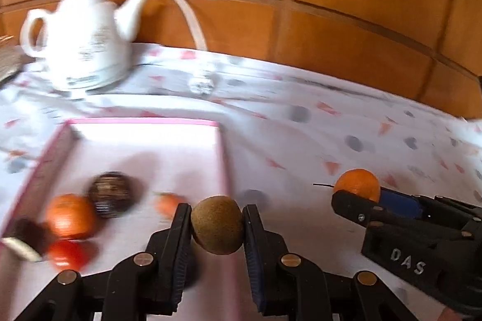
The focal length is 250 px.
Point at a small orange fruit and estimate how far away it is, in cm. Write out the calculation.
Pixel: (168, 203)
Edges: (158, 213), (176, 194)
Size in the image = sqrt((176 - 158)^2 + (213 - 194)^2) = 26 px
Physical size: about 2.3 cm
Depth = focal length * physical size / size in the image = 250 * 2.3 / 26 = 22.1 cm
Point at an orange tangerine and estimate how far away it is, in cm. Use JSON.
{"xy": [70, 215], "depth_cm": 17.0}
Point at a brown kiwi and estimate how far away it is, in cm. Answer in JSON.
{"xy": [217, 224], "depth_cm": 10.7}
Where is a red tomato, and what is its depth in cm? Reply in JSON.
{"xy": [65, 254], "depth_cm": 15.1}
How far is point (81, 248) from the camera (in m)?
0.167
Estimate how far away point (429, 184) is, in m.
0.293
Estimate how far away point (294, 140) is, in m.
0.333
